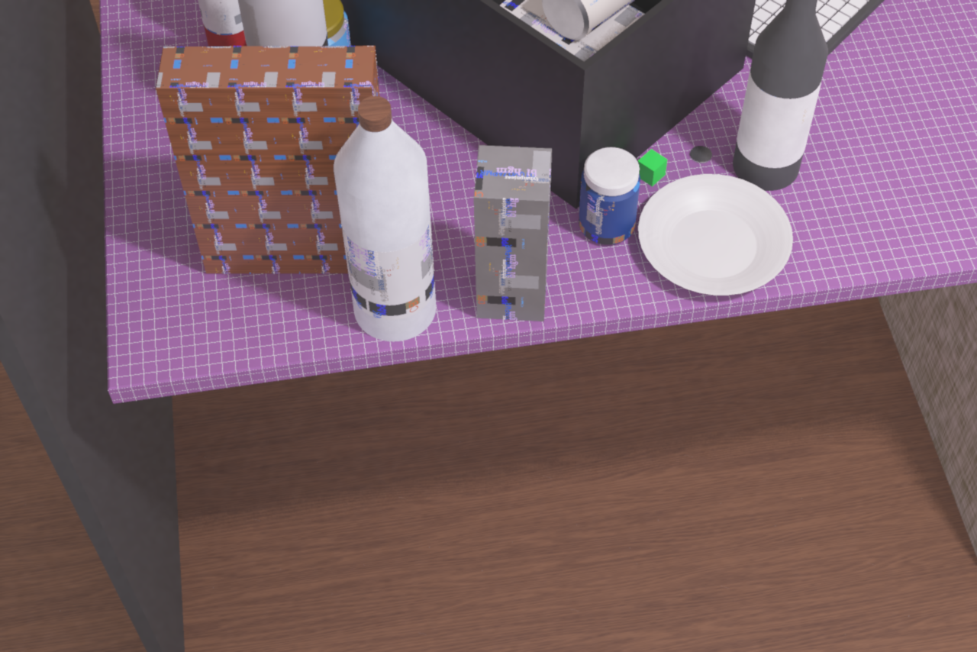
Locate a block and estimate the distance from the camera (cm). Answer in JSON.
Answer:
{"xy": [652, 167], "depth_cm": 168.5}

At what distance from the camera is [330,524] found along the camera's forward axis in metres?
2.409

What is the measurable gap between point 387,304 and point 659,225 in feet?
1.084

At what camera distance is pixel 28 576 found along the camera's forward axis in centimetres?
236.2

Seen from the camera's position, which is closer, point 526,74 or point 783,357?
point 526,74

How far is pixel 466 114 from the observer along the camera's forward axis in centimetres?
173.2

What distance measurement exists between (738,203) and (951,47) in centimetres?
37.8

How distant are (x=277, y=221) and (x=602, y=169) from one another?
346 millimetres

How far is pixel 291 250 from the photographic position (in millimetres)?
1604

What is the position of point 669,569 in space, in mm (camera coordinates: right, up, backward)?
(283, -381, -2359)

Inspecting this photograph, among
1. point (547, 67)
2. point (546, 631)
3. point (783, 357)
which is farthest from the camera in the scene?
point (783, 357)

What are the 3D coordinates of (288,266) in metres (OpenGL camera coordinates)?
(-0.217, 0.065, -1.627)

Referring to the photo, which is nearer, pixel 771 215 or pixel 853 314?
pixel 771 215

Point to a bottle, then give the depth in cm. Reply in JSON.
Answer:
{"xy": [386, 225], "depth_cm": 142.6}

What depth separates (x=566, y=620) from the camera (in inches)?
91.00

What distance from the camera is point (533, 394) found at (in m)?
2.544

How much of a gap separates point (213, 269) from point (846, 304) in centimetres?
137.3

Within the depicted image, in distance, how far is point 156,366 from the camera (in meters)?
1.572

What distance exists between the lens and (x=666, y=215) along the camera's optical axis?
1667 millimetres
